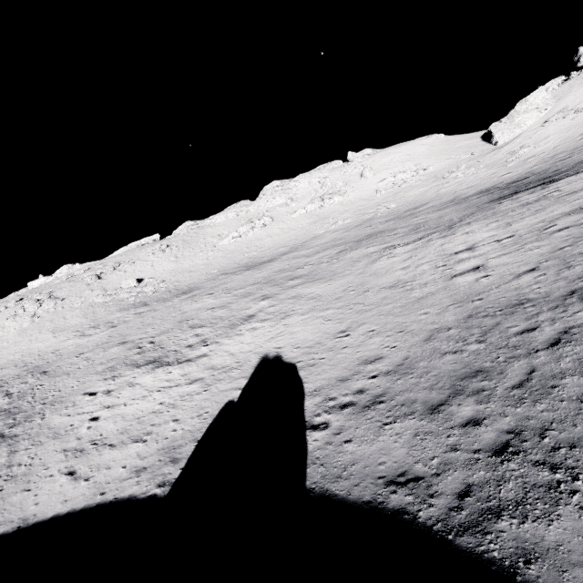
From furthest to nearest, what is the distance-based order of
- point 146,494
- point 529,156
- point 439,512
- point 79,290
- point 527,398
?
point 79,290, point 529,156, point 146,494, point 527,398, point 439,512

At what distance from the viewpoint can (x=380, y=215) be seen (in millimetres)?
46219

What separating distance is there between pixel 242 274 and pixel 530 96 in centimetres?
6422

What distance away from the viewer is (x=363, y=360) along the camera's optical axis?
12.9 meters

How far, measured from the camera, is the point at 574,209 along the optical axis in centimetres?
1579

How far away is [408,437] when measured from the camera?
8.20 metres

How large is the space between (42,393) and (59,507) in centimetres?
1374

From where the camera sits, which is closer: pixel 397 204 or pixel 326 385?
pixel 326 385

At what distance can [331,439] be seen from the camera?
9602mm

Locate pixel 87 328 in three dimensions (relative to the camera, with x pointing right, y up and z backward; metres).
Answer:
(-25.25, -4.58, -36.16)

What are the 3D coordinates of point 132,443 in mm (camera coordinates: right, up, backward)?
(-7468, -7126, -13695)

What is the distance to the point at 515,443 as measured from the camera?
660cm

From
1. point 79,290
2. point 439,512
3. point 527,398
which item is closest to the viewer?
point 439,512

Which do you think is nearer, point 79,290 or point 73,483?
point 73,483

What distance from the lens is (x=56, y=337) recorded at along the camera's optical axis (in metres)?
35.9

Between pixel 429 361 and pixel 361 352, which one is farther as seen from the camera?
pixel 361 352

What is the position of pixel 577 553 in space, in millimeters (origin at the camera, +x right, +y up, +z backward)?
(4450, -4068, -4527)

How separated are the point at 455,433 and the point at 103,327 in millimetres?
37627

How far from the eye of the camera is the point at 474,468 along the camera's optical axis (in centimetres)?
654

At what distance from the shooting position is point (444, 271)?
55.5 feet

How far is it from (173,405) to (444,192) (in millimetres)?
46443

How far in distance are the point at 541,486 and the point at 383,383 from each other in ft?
18.4

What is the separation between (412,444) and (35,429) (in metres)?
20.8
